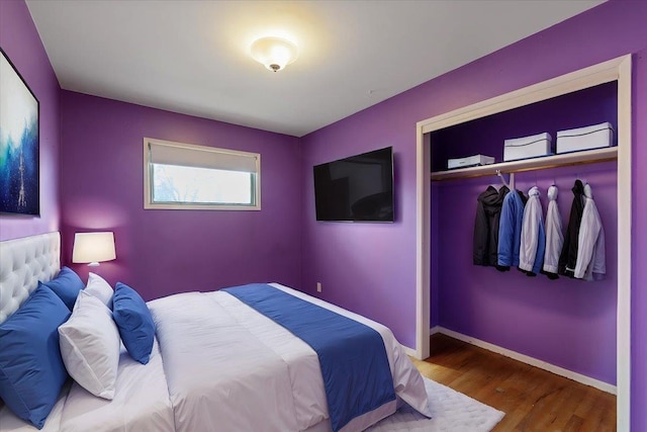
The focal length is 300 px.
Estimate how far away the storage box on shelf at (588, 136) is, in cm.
202.7
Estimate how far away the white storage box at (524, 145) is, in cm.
232.1
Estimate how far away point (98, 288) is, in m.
1.89
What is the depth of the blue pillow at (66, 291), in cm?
176.7
